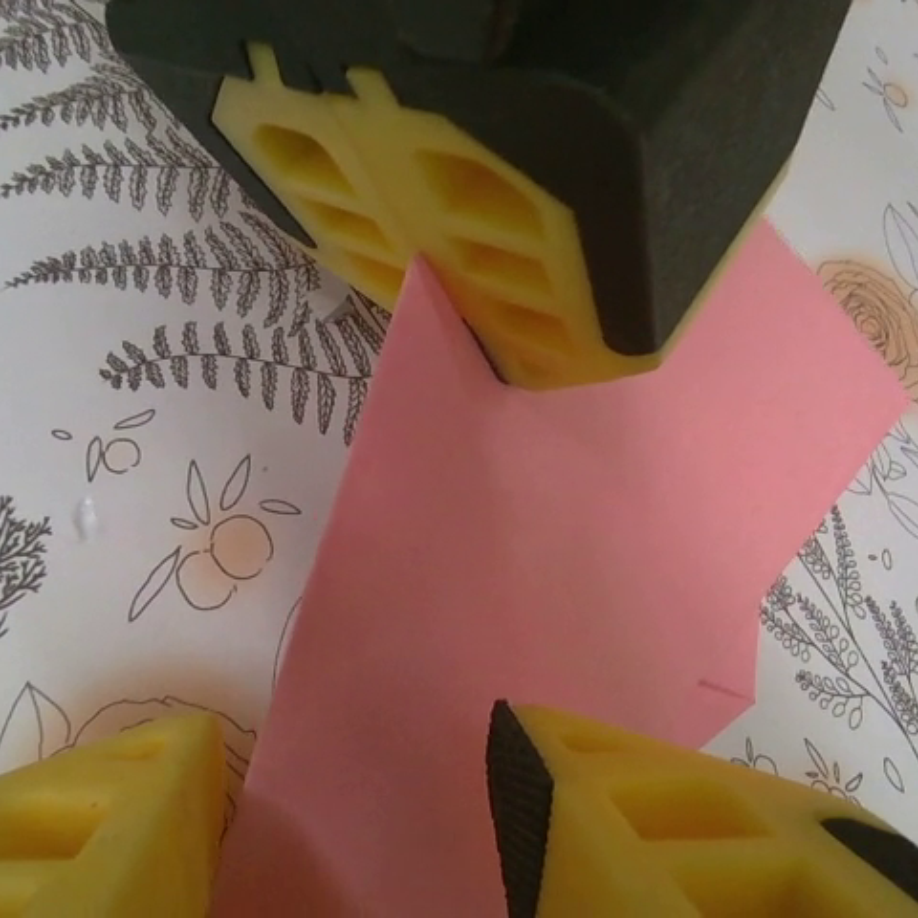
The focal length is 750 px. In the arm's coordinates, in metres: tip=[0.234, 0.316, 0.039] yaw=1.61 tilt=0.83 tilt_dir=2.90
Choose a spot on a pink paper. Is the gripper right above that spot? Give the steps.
Pink paper: pixel (574, 549)
Going straight down, the gripper lands at: (336, 742)
Offset right in the picture ~ 0.043 m
Offset up in the picture ~ 0.029 m
Picture right, in the arm's axes = (cos(yaw), sin(yaw)) = (cos(1.61), sin(1.61)) = (-0.039, 0.999)
Picture up, in the arm's axes = (-sin(yaw), cos(yaw)) = (-0.999, -0.039)
Move = offset right * picture right + offset up * picture up = 0.043 * (-0.039, 0.999) + 0.029 * (-0.999, -0.039) = (-0.031, 0.042) m
Target = tip + move = (0.234, 0.316) + (-0.031, 0.042) = (0.203, 0.358) m
Distance to move = sqrt((-0.031)**2 + 0.042**2) = 0.052 m
Lined up (within 0.02 m)? 0.052 >= 0.02, so no
